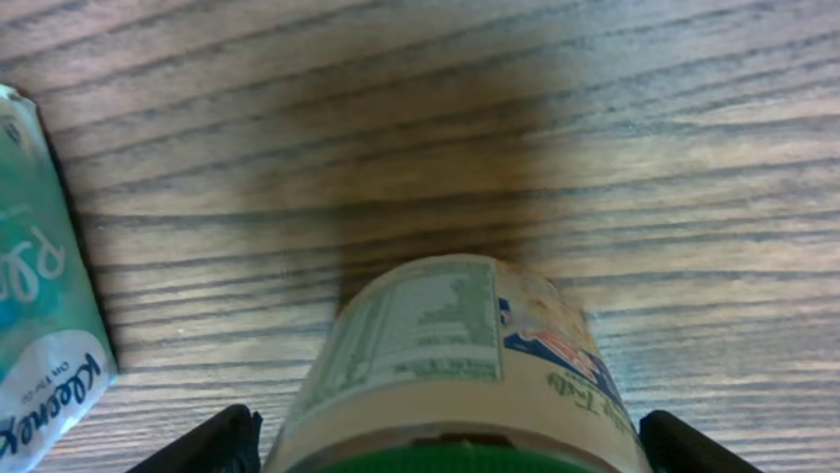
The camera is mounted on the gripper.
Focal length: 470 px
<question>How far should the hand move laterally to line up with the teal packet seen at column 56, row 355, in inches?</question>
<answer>Something like 3.4 inches left.</answer>
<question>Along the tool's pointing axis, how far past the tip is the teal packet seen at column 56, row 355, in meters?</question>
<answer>I'd say 0.010 meters.</answer>
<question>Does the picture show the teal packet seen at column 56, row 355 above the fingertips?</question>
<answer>Yes.</answer>
